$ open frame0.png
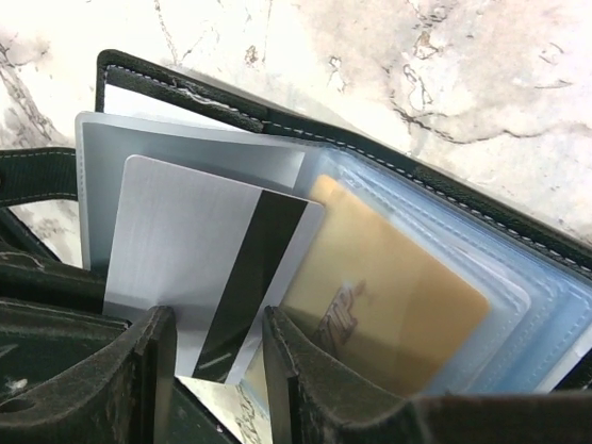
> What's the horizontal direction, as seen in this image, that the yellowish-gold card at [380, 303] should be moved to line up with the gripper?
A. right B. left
B
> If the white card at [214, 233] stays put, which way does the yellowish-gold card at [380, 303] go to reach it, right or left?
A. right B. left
B
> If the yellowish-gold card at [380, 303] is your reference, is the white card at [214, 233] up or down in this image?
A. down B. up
B
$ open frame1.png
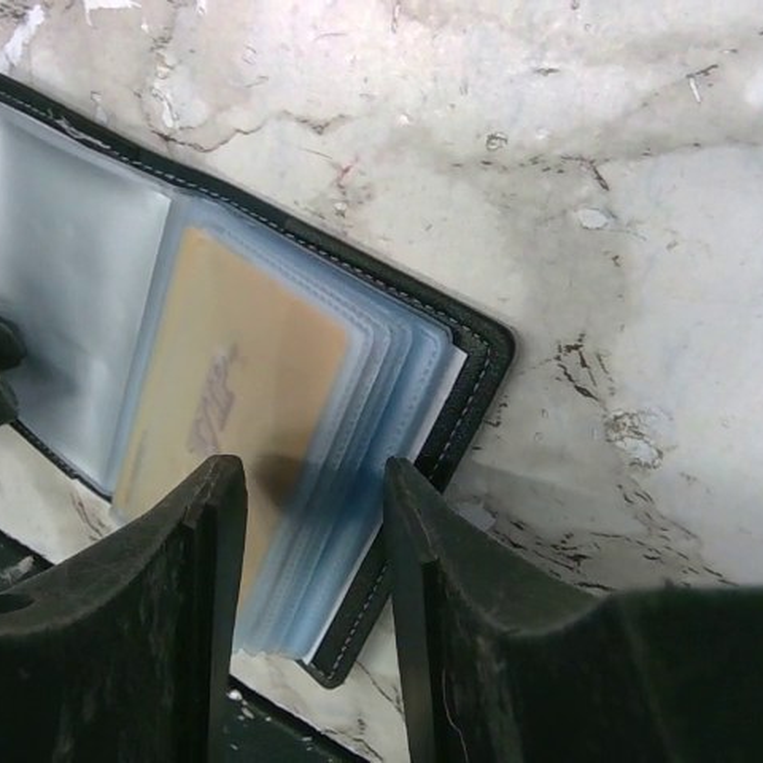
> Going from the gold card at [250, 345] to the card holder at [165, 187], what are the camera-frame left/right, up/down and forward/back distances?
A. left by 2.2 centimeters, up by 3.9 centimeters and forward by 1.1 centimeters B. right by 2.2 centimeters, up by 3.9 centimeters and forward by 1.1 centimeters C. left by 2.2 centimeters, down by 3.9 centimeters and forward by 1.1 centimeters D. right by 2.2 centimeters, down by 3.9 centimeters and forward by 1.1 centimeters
A
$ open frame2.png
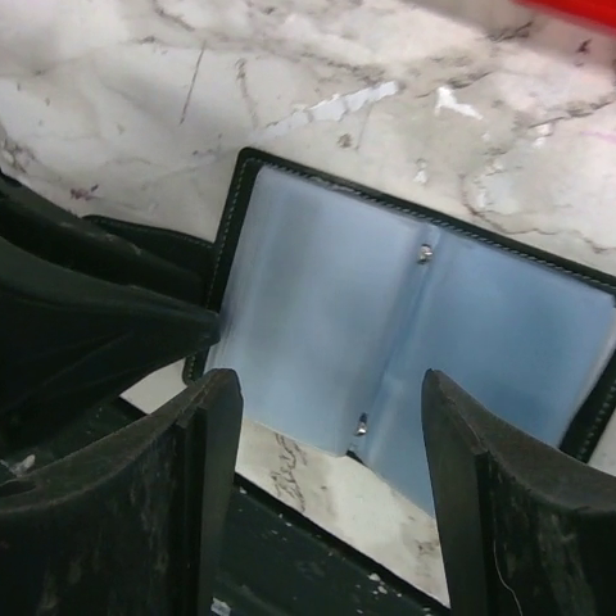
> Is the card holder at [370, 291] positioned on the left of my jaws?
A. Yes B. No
B
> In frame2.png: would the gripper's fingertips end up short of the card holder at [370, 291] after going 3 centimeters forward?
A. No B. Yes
B
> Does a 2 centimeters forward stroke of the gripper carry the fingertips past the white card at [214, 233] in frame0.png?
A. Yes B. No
A
